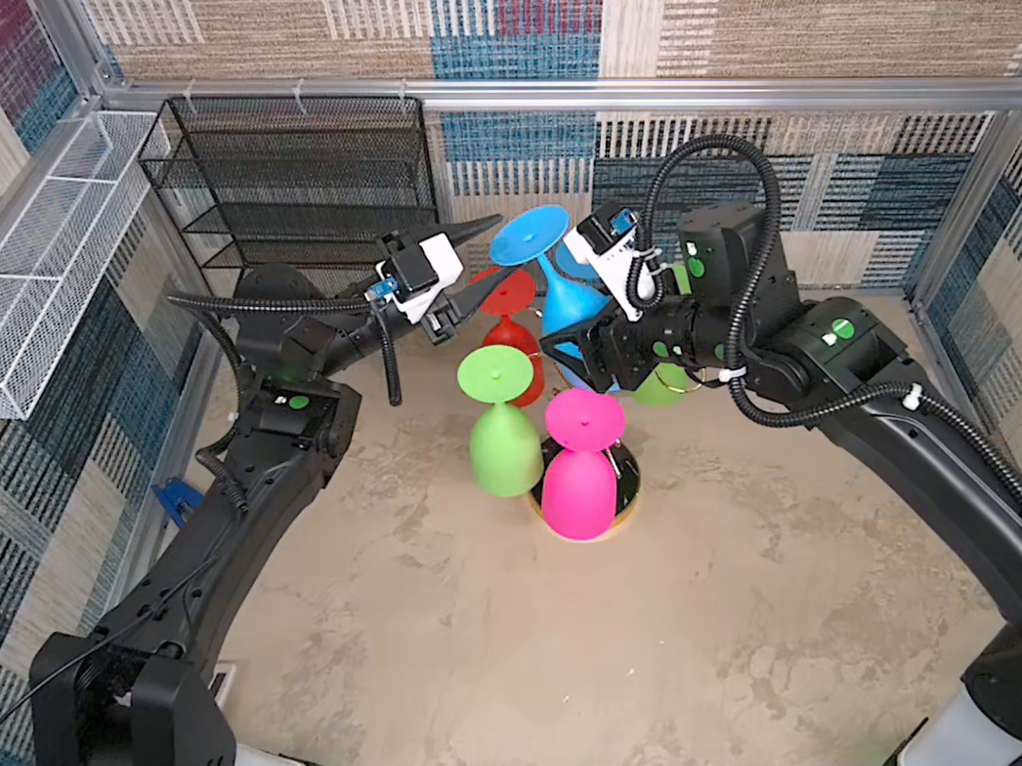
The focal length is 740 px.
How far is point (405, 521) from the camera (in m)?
0.981
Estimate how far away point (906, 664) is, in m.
0.859
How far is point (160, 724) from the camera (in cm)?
40.6
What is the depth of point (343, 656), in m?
0.870
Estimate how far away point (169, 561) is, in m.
0.476
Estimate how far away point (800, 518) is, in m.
0.978
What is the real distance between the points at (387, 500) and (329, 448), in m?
0.435
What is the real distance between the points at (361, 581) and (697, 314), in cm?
58.5
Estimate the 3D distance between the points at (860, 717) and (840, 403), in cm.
53.6
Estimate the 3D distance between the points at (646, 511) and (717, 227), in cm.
55.0
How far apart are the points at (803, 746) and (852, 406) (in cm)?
52.4
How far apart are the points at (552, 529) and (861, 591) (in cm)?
40.8
